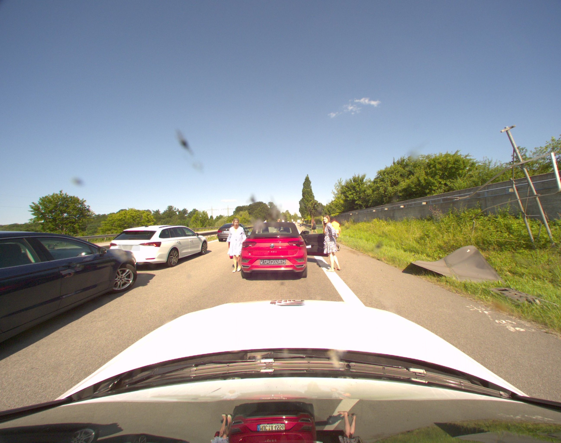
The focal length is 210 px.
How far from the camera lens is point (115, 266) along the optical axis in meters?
4.41

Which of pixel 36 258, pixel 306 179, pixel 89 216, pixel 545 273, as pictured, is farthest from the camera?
pixel 306 179

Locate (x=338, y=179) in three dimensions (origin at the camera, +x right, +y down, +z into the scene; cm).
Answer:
(1081, -795, 4174)

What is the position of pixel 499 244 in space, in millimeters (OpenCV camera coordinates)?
(7224, 813, 7047)

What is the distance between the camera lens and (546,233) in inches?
227

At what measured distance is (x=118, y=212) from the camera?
38.0 m

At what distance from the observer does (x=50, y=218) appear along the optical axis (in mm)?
28933

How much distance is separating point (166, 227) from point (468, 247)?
34.3 ft

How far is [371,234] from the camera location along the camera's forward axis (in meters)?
16.8

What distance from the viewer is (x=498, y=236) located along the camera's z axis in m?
7.20

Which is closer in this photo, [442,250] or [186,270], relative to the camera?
[186,270]

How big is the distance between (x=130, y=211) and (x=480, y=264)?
156 ft

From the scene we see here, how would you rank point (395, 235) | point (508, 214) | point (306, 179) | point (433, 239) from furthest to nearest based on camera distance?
point (306, 179) → point (395, 235) → point (433, 239) → point (508, 214)

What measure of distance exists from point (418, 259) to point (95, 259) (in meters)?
9.81

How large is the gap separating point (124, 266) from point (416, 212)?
15595 millimetres

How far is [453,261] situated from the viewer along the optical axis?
7.13 meters

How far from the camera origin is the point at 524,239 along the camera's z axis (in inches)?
253

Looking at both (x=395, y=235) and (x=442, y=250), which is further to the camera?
(x=395, y=235)

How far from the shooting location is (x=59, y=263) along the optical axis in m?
3.19

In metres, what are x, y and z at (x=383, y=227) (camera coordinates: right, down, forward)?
(7.52, 0.58, 16.00)

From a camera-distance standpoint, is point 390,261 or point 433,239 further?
point 433,239

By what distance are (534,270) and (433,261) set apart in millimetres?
2595

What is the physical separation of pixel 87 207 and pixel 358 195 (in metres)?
38.7
